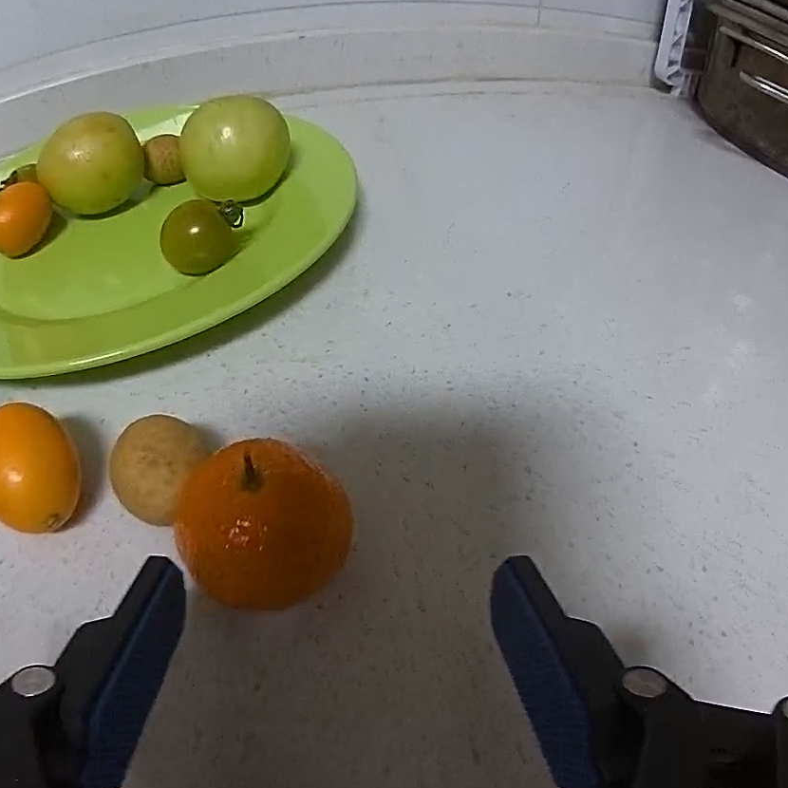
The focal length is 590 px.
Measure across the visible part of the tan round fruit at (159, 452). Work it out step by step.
Physical size ≈ 2.8 cm
Edge pixels: (126, 510), (180, 418)
Size in pixels = √((180 − 126)² + (510 − 418)²) = 107 px
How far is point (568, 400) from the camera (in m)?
0.181
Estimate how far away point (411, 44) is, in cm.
36.2
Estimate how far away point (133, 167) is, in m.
0.239
